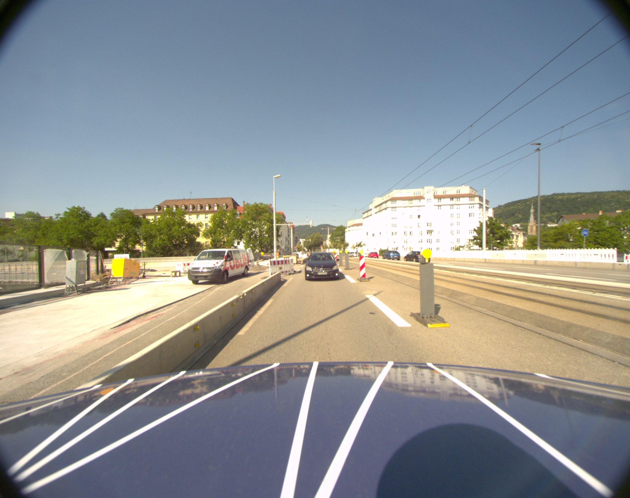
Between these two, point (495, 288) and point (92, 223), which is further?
point (92, 223)

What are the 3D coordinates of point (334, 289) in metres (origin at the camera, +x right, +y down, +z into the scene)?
(0.77, 1.60, 9.40)

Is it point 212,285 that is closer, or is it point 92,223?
point 212,285

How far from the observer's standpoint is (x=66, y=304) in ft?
26.5

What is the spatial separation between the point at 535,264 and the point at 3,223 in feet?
445

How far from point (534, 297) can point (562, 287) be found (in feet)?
9.76

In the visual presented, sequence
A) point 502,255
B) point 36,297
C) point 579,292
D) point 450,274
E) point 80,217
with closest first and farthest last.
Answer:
point 579,292, point 36,297, point 450,274, point 502,255, point 80,217

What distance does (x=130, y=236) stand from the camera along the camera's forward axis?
67482 mm

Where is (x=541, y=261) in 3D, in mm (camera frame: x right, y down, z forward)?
(19775, 853, 19412)

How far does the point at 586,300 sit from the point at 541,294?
2.86 feet

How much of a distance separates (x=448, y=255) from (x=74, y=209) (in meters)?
99.4

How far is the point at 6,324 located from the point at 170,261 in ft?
114

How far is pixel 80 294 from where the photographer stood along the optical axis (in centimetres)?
977

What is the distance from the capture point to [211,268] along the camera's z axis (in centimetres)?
1162

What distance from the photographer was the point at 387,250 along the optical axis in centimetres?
7858

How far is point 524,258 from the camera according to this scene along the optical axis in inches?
831

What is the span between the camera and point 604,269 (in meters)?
15.1

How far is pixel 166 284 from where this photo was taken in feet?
44.2

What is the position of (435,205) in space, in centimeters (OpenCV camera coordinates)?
(4087, -1565, 7555)

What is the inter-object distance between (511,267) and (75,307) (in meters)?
27.9

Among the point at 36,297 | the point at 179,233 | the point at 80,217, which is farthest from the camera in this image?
the point at 80,217

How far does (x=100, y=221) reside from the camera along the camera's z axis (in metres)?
68.5

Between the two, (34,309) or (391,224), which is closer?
(34,309)
